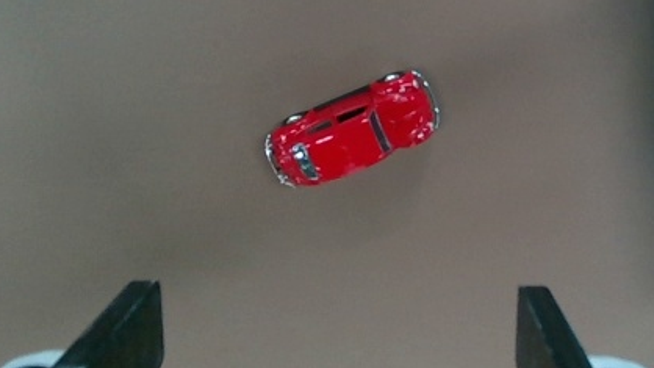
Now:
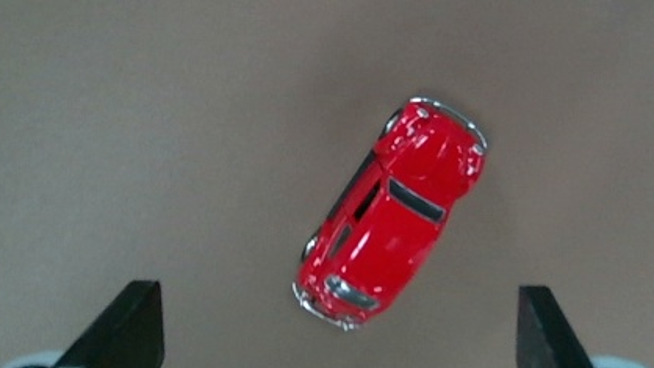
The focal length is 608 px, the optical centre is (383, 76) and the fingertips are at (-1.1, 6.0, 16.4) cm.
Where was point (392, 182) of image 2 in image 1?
[373, 112]
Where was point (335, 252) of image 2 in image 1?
[310, 132]
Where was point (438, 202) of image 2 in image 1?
[391, 142]
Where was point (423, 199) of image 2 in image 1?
[384, 134]
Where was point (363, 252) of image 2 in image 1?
[326, 144]
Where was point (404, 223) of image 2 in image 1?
[361, 141]
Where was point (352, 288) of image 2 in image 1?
[307, 160]
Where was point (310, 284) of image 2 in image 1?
[280, 141]
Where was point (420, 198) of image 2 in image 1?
[383, 132]
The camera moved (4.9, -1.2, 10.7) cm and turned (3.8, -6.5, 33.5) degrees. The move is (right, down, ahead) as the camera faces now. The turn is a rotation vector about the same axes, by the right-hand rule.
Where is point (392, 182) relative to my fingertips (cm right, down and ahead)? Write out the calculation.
Same point in image 1: (373, 112)
Lens distortion: small
With the camera's turn undone = (373, 112) rotated by (-3.8, 6.5, -33.5) degrees = (472, 131)
Disparity in x = 472 - 392 = 80 px
Pixels from centre = 472 - 383 = 89 px
Depth = (focal length · move right - pixels from centre · move ahead) / disparity = (608 · 4.9 - 89 · 10.7) / 80 = (2979.2 - 952.3) / 80 = 2026.9 / 80 = 25.3 cm
Right of the camera = (x - centre x) · depth / focal length = (392 - 383) · 25.3 / 608 = 0.4 cm
Down from the camera = (y - centre y) · depth / focal length = (182 - 76) · 25.3 / 608 = 4.4 cm
Offset = (right, down, depth) - fingertips = (0.4, 4.4, 25.3) - (-1.1, 6.0, 16.4) = (1.5, -1.6, 8.9) cm
Between the fingers? no
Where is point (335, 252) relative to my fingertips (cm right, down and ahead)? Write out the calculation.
Same point in image 1: (310, 132)
Lens distortion: small
With the camera's turn undone = (310, 132) rotated by (-3.8, 6.5, -33.5) degrees = (430, 182)
Disparity in x = 430 - 335 = 95 px
Pixels from centre = 430 - 383 = 47 px
Depth = (focal length · move right - pixels from centre · move ahead) / disparity = (608 · 4.9 - 47 · 10.7) / 95 = (2979.2 - 502.9) / 95 = 2476.3 / 95 = 26.1 cm
Right of the camera = (x - centre x) · depth / focal length = (335 - 383) · 26.1 / 608 = -2.1 cm
Down from the camera = (y - centre y) · depth / focal length = (252 - 76) · 26.1 / 608 = 7.6 cm
Offset = (right, down, depth) - fingertips = (-2.1, 7.6, 26.1) - (-1.1, 6.0, 16.4) = (-1.0, 1.6, 9.7) cm
Between the fingers? no
